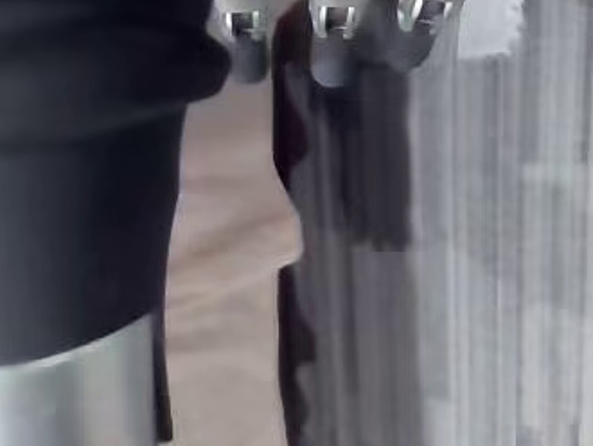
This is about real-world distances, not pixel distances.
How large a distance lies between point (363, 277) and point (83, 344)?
0.673 meters

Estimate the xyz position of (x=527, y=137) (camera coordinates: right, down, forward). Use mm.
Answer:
(249, -93, 593)

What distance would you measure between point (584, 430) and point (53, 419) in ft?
2.330

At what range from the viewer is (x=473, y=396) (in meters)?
0.700

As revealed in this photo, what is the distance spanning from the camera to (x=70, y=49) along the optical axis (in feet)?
0.166

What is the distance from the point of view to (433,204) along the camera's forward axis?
65.8 centimetres

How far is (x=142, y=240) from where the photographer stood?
6.8 centimetres

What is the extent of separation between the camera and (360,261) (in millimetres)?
723

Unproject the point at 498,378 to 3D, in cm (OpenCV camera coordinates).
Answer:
(24.2, 18.6, 67.9)

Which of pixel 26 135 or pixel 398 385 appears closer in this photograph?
pixel 26 135

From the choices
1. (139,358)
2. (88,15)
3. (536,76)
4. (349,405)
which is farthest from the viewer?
(349,405)

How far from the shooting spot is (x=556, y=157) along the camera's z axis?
584 millimetres

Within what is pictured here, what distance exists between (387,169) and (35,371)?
2.066ft

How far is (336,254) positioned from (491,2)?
1.166ft

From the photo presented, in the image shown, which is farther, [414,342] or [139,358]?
[414,342]

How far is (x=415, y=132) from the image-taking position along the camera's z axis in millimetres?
644

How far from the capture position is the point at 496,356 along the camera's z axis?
67.3cm

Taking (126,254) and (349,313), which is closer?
(126,254)

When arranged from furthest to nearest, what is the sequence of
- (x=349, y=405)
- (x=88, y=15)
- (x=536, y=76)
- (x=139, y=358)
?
(x=349, y=405) > (x=536, y=76) > (x=139, y=358) > (x=88, y=15)

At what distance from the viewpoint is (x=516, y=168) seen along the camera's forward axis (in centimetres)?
60.6

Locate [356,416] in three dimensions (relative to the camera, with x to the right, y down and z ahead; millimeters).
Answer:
(84, 271, 789)

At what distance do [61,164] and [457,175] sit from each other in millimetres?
620
